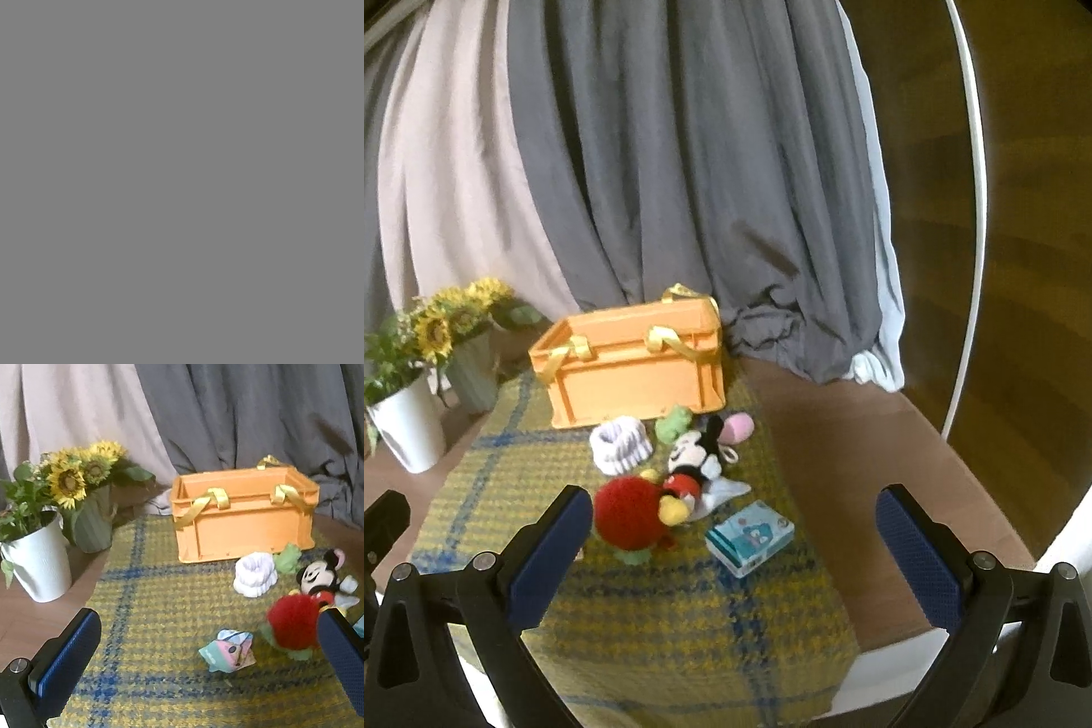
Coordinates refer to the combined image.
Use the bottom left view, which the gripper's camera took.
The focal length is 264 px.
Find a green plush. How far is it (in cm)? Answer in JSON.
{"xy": [287, 557], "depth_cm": 47.2}
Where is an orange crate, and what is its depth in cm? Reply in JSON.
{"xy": [244, 518], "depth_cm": 49.3}
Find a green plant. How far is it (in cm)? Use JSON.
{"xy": [39, 552], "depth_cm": 40.2}
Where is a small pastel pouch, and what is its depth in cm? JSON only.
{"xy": [229, 648], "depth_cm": 29.7}
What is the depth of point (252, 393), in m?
0.564
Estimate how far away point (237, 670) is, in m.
0.298
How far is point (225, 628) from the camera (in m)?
0.368
